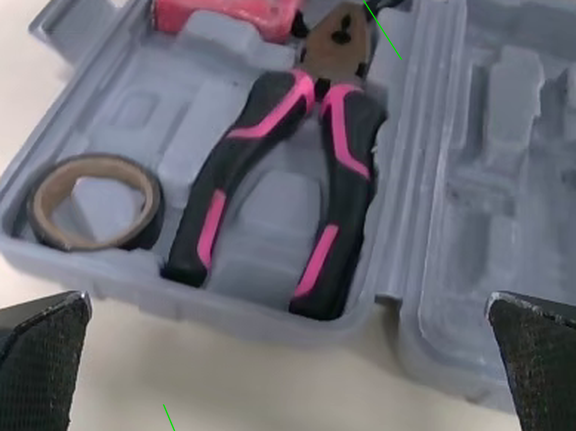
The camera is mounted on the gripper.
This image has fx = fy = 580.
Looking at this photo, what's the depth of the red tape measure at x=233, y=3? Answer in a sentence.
It's about 24.5cm away.
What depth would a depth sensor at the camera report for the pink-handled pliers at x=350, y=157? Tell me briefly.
Depth: 20.3cm.
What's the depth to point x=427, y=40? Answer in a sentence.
I'd say 24.9cm.
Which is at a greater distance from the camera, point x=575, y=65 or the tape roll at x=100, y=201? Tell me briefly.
Point x=575, y=65.
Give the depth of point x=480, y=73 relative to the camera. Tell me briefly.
25.7cm, roughly.
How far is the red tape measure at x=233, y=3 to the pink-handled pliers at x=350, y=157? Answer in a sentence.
I get 9.0cm.
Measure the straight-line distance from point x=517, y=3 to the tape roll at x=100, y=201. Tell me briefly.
Looks like 19.9cm.
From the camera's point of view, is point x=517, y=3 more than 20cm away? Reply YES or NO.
YES
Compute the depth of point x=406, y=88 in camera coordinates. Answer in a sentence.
It's roughly 23.0cm from the lens.
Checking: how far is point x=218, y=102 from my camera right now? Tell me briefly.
Depth: 22.2cm.
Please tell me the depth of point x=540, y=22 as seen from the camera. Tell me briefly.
Somewhere near 27.3cm.
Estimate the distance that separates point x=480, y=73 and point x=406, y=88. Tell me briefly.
Straight line: 4.6cm.
